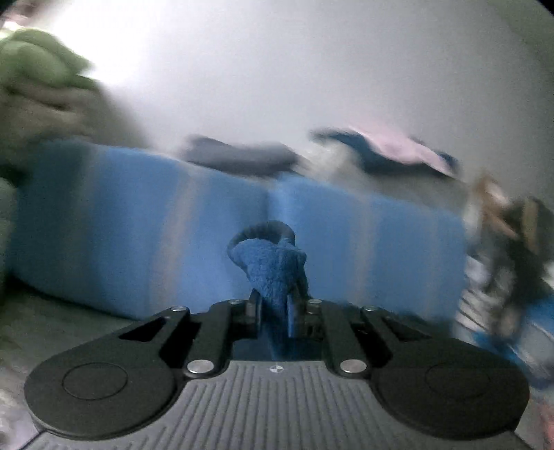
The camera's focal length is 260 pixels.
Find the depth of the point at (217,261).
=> 44.8 centimeters
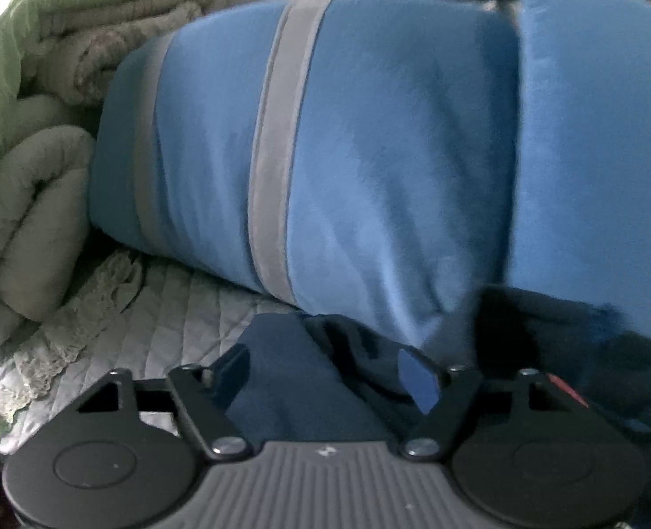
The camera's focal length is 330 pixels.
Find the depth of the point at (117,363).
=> 30.7 centimeters
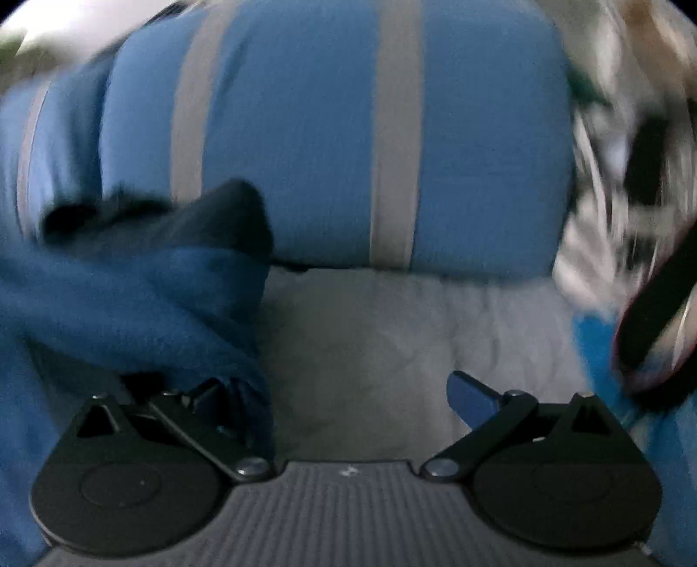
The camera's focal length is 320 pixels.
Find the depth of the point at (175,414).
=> 7.4 centimeters
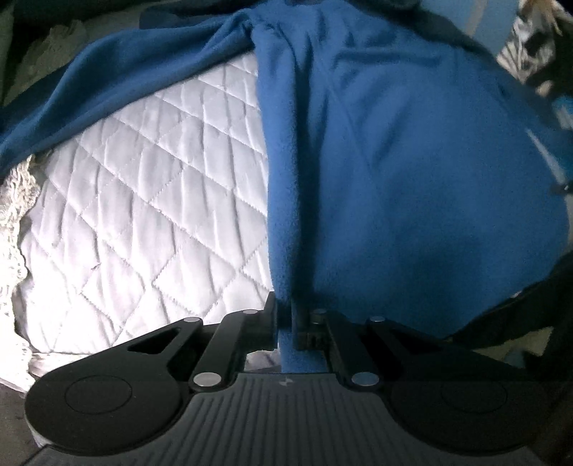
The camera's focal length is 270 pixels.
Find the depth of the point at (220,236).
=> 18.7 centimeters
